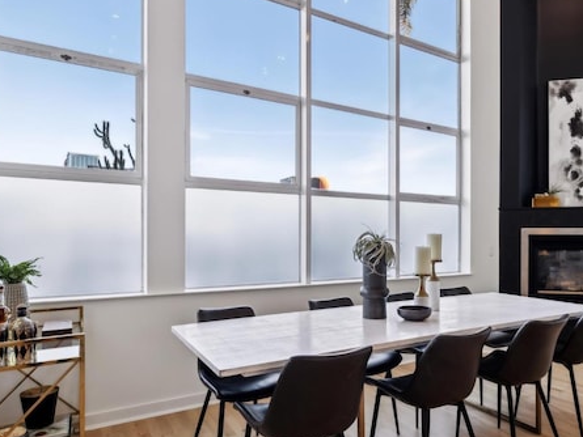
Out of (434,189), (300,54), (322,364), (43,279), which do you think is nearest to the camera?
(322,364)

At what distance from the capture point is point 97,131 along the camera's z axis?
3212 millimetres

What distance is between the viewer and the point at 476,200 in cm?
484

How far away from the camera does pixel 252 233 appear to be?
3.73 meters

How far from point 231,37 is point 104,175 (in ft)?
5.31

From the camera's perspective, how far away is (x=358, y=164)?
432 cm

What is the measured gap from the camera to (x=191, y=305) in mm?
3268

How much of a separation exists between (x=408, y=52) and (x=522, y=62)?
5.08 ft

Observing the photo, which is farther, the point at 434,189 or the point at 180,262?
the point at 434,189

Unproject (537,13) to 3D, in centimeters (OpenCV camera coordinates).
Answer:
(314, -261, 511)

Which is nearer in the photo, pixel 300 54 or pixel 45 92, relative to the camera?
pixel 45 92

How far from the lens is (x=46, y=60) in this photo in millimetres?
3115

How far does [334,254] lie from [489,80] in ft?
9.78

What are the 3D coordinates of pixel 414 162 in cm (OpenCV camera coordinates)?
(142, -64, 467)

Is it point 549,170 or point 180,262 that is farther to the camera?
point 549,170

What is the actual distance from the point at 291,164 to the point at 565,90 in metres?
3.67

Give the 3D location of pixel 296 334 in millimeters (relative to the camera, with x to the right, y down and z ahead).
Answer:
(33, 607, 2153)

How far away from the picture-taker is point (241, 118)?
148 inches

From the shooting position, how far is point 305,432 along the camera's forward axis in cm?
162

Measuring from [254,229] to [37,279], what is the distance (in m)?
1.60

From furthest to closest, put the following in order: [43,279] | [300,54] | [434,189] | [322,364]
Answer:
[434,189], [300,54], [43,279], [322,364]

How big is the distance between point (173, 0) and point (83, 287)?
2.24m

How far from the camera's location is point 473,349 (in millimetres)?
1879
